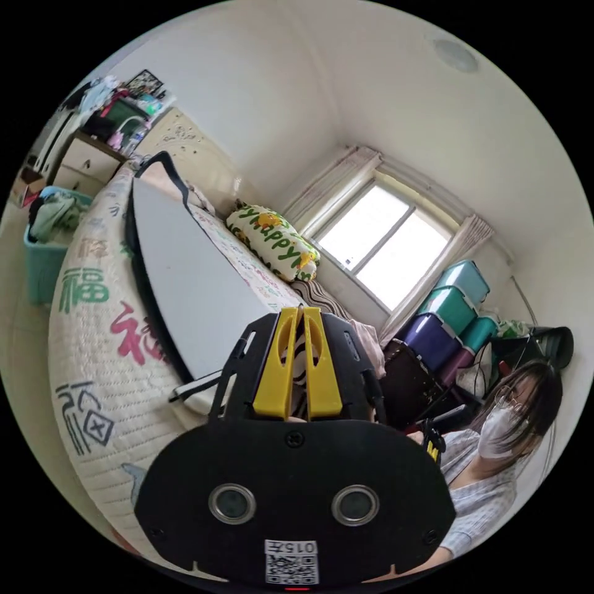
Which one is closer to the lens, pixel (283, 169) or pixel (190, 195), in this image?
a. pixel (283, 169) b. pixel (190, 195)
b.
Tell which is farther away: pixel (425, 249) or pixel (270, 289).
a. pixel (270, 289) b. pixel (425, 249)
b.
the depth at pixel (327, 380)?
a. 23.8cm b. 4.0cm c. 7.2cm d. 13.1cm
c.
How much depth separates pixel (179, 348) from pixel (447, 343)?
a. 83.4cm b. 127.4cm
a.
